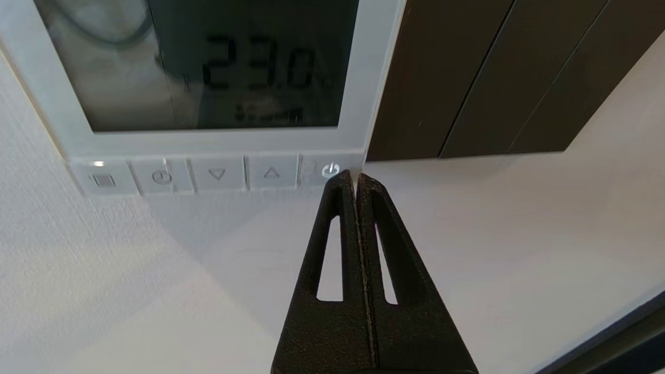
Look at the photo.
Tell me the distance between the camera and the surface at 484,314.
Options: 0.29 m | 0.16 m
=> 0.29 m
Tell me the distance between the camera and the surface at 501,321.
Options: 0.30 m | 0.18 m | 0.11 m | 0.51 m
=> 0.30 m
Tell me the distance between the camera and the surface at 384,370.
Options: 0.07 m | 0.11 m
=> 0.07 m
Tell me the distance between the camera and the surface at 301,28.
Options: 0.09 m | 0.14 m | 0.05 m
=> 0.09 m
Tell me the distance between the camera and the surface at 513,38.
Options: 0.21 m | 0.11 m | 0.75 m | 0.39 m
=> 0.11 m
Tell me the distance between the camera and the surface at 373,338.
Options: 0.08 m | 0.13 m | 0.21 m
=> 0.08 m
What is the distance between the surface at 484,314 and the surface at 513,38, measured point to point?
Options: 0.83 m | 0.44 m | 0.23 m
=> 0.23 m
